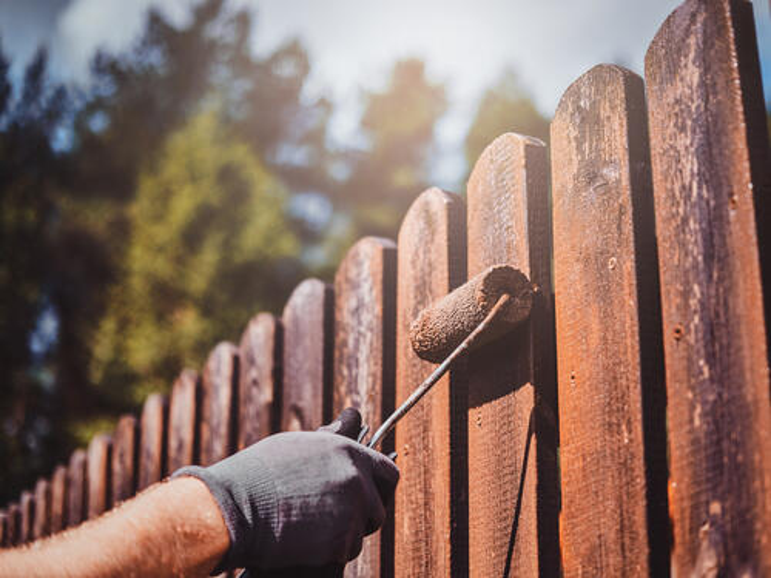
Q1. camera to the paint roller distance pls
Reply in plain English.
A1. Measured from the camera, the paint roller is 40 in away.

